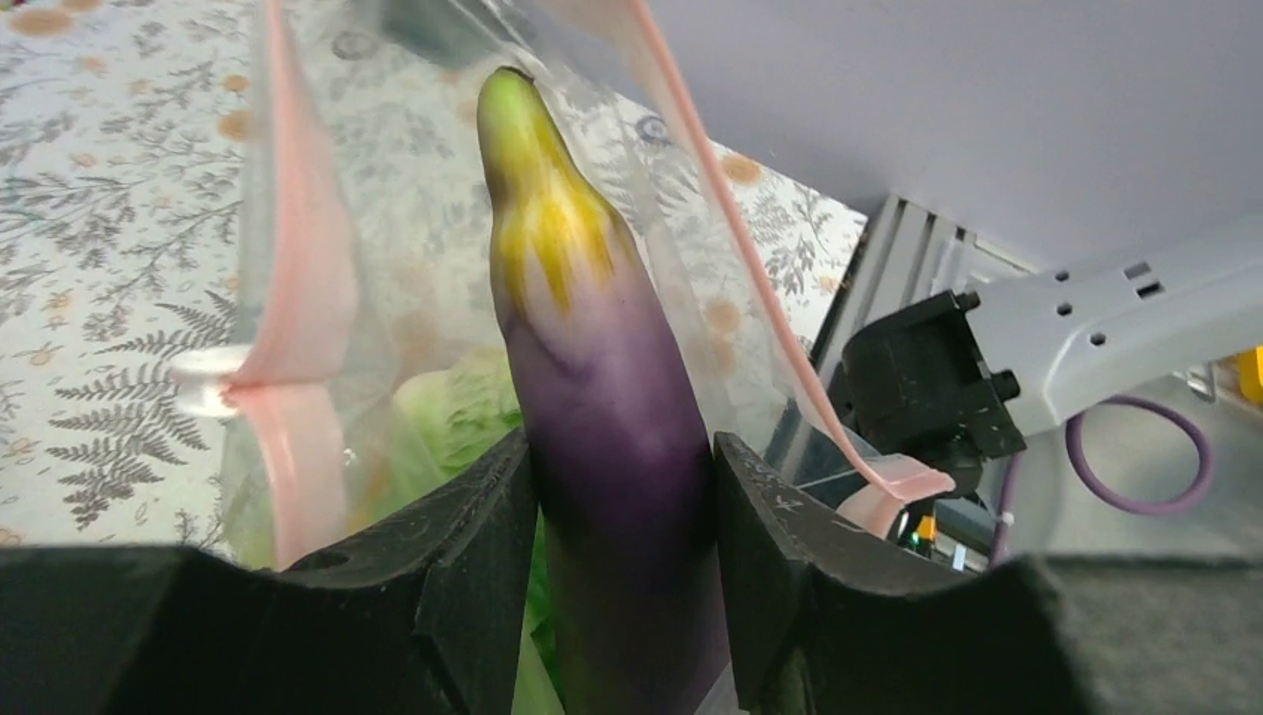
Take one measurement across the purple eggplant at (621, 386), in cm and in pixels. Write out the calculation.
True size ≈ 3.4 cm
Edges: (519, 404), (687, 375)
Size in the image = √((687 - 519)² + (404 - 375)²) = 170 px
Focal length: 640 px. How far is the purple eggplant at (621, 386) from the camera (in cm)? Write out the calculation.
Distance = focal length · true size / size in the image = 640 · 3.4 / 170 = 12.8 cm
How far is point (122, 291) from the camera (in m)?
0.400
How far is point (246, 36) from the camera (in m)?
0.559
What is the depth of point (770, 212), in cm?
56.2
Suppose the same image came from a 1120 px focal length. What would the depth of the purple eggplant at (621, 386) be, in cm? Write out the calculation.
Distance = focal length · true size / size in the image = 1120 · 3.4 / 170 = 22.4 cm
